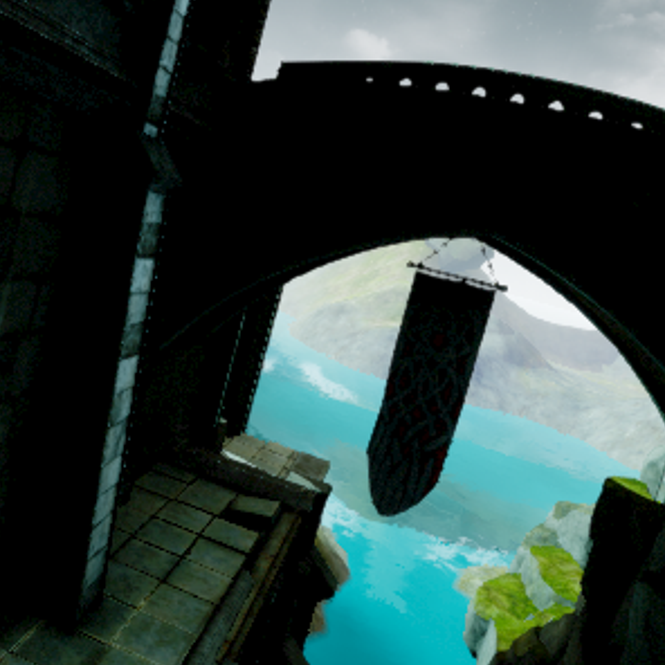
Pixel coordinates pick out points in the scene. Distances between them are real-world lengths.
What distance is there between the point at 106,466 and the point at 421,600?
824 inches

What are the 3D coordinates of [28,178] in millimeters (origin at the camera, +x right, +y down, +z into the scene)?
(-2743, -1389, 6027)

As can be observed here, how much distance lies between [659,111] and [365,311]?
5645 cm

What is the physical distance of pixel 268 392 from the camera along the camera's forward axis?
58.7 m

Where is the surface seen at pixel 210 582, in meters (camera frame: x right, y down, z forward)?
(-1.72, 3.36, 9.96)

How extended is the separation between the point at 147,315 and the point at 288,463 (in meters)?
11.2

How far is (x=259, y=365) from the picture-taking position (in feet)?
65.2

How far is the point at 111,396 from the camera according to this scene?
755cm

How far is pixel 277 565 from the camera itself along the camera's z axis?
11.4 metres

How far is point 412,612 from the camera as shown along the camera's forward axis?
25.7 m

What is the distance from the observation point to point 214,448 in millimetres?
16660

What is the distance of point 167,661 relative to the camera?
806 cm

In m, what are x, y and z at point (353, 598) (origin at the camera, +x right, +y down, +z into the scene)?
(0.48, 8.54, 24.76)

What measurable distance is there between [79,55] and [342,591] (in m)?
21.6

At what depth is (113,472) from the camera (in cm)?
815

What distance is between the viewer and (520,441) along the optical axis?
197 ft
